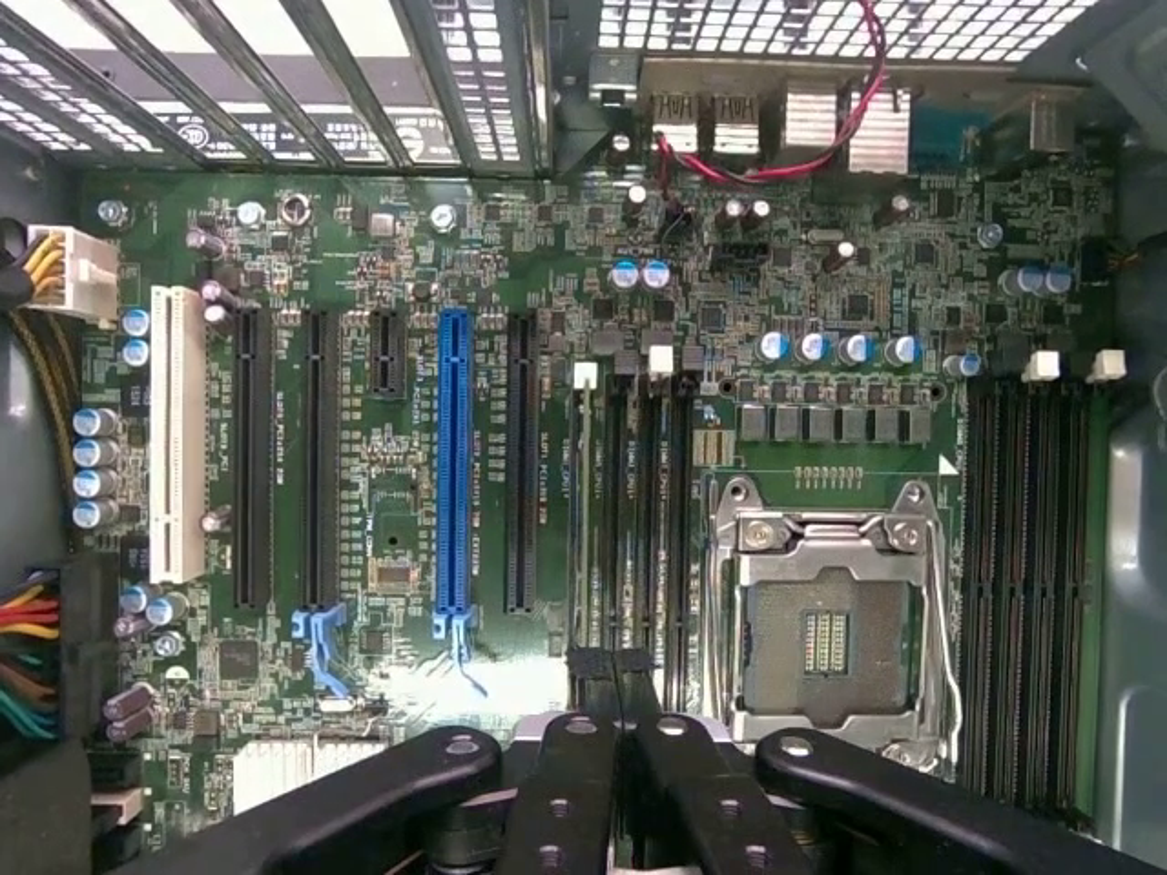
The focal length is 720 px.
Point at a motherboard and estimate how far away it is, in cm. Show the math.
Position in the image: (456, 436)
Endpoints: (93, 511), (1102, 481)
Span in the image = sqrt((1102 - 93)^2 + (511 - 481)^2) = 1009 px
True span ≈ 31.5 cm
Distance = focal length * true span / span in the image = 720 * 31.5 / 1009 = 22.5 cm
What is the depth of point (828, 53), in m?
0.185
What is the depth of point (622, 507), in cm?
22.4
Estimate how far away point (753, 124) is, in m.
0.208
